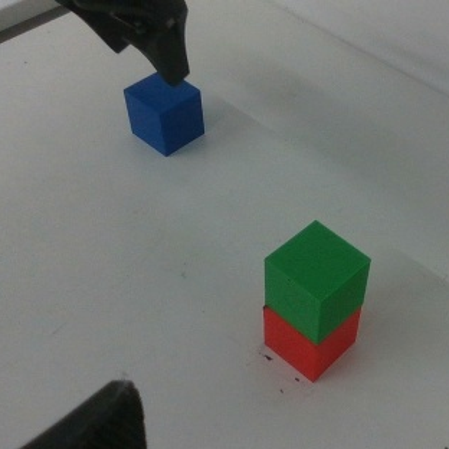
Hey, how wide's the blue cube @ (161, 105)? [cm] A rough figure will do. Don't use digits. Eight centimetres.
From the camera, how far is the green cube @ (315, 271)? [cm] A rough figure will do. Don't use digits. Forty-one centimetres.
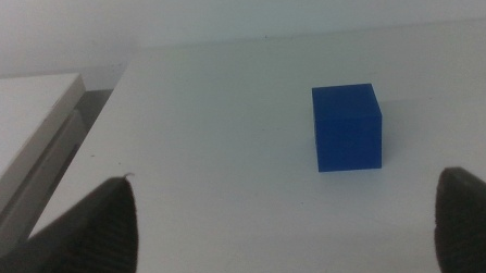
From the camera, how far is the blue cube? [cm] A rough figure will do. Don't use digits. Thirty-seven centimetres.
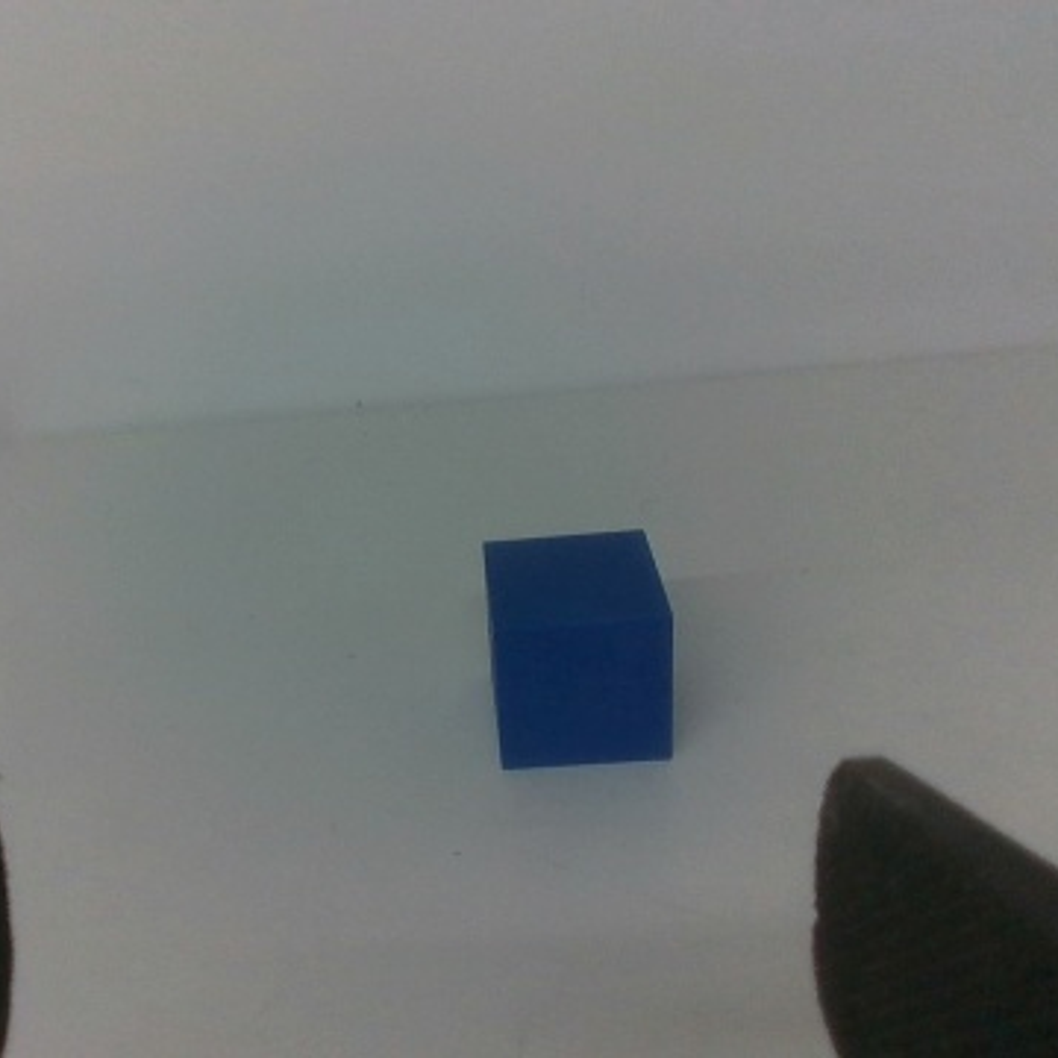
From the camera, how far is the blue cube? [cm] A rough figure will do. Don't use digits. Thirty-eight centimetres.
